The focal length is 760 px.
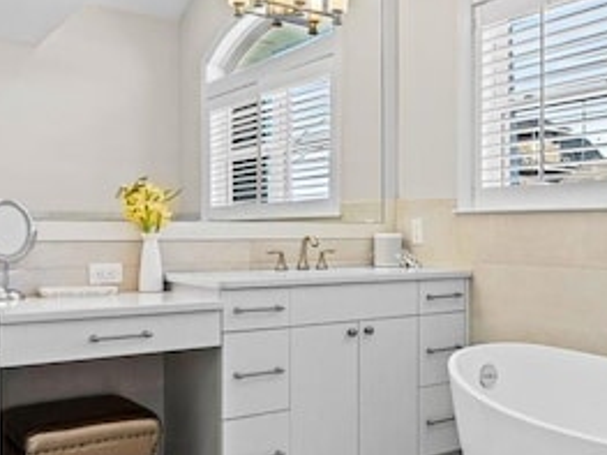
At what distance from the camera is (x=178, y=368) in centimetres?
303

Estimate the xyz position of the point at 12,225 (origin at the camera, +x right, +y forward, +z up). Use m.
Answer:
(-0.99, 2.83, 0.00)

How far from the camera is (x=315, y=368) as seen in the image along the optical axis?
9.27 feet

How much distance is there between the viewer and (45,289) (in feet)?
9.41

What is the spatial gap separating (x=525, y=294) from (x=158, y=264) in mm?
1450

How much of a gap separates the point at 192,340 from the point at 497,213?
1377mm

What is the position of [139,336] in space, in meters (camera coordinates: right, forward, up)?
(-0.51, 2.52, -0.35)

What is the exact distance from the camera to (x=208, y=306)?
2629mm

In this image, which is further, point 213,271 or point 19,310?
point 213,271

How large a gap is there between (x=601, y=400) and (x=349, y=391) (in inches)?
38.0

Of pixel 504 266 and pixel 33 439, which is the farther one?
pixel 504 266

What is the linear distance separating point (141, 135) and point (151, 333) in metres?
0.92

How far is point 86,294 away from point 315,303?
0.82m

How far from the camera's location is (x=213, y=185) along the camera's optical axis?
10.8 ft

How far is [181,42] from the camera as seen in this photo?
321 cm

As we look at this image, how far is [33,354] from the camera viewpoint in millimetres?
2356

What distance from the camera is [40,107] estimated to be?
2.92 metres

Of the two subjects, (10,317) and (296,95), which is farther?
(296,95)

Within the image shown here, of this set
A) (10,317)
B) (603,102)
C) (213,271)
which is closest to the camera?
(10,317)

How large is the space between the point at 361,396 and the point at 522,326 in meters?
0.72

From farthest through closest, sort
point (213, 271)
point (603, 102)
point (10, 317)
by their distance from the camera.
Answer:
1. point (213, 271)
2. point (603, 102)
3. point (10, 317)

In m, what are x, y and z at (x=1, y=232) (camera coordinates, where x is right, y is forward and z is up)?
(-1.02, 2.81, -0.02)

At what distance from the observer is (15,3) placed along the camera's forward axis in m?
2.90
